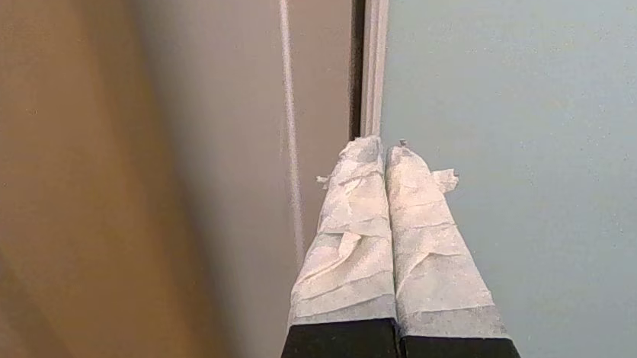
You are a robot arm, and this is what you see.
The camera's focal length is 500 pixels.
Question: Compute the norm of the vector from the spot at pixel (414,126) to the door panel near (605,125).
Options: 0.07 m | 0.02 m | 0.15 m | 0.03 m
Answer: 0.15 m

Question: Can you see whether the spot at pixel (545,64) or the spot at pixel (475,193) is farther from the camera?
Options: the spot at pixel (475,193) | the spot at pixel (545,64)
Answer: the spot at pixel (475,193)

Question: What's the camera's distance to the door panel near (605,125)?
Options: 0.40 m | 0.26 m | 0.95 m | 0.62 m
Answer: 0.40 m

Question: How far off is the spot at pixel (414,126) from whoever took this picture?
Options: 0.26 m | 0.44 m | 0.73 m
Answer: 0.44 m

